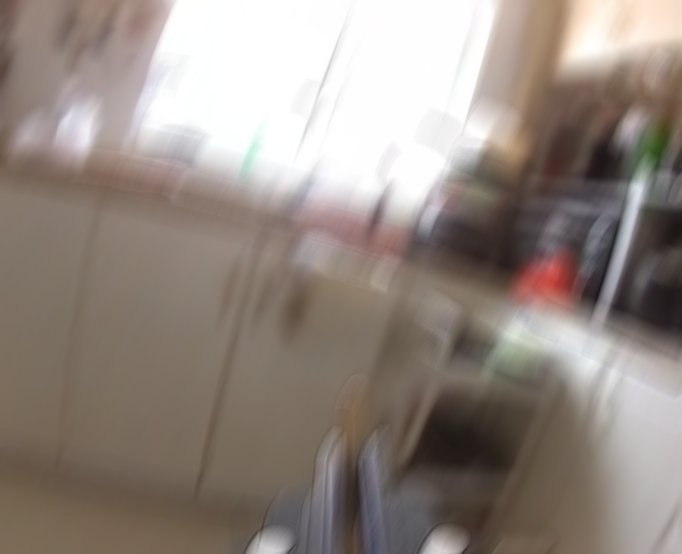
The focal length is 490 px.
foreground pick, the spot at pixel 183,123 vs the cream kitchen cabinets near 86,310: The cream kitchen cabinets near 86,310
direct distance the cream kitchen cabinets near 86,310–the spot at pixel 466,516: 1064 mm
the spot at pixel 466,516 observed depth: 1125 mm
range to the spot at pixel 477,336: 1059 mm
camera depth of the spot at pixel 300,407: 1151 mm
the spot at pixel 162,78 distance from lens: 1454 mm
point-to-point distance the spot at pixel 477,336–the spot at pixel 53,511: 1087 mm
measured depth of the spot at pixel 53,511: 907 mm
